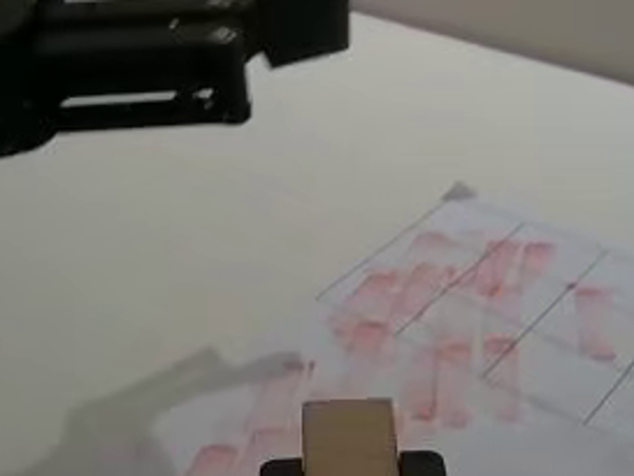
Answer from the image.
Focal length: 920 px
Calculate the distance from the surface at (286, 196) to the paper at pixel (630, 386).
Answer:
Close to 18.4 centimeters.
What is the distance between the camera and the paper at pixel (630, 386)?
Answer:
The depth is 31.7 centimeters.
farther from camera: the surface at (214, 138) or the surface at (161, 26)?
Answer:
I'd go with the surface at (214, 138).
Given 20 centimeters, is the surface at (286, 196) nearer the camera than that? (yes/no)
Answer:
No
How far is the surface at (124, 405) away from the surface at (419, 105)?
Answer:
About 25.8 centimeters, straight-line.
How far does the camera sit from the surface at (124, 405)?
Answer:
That's 31.9 centimeters.
